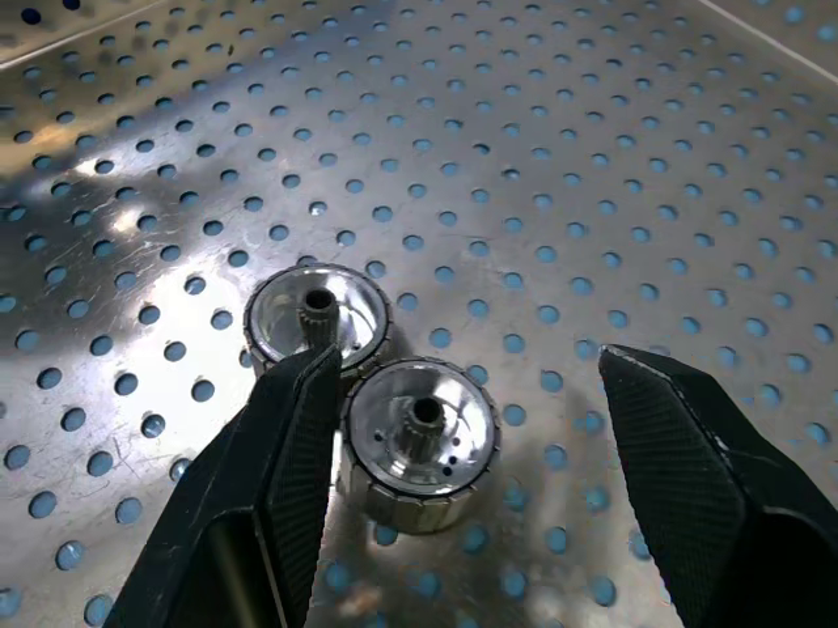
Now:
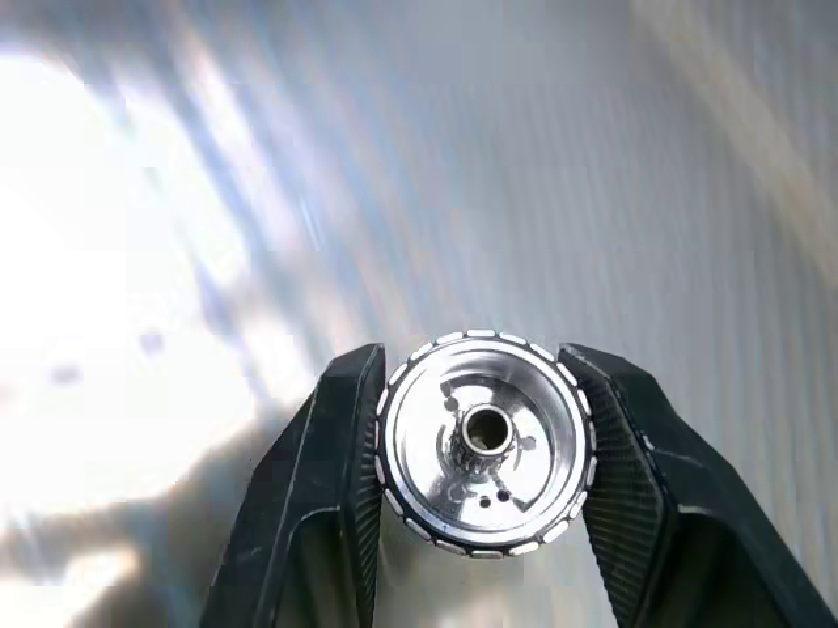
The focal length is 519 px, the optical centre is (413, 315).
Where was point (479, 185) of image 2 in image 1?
[429, 112]
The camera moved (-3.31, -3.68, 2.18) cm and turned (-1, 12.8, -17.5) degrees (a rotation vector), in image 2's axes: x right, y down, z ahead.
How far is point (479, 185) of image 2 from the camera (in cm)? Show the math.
In image 1: (429, 112)
Lens distortion: small
Without the rotation = (429, 112) rotated by (1, -12.8, 17.5) degrees = (377, 97)
Disparity in x = 377 − 479 = -102 px
Pixels from centre = 377 − 413 = -36 px
Depth = (focal length × move right − pixels from centre × move ahead) ÷ disparity = (519 × (-3.31) − (-36) × 2.18) ÷ (-102) = (-1717.89 − (-78.48)) ÷ (-102) = -1639.41 ÷ (-102) = 16.1 cm
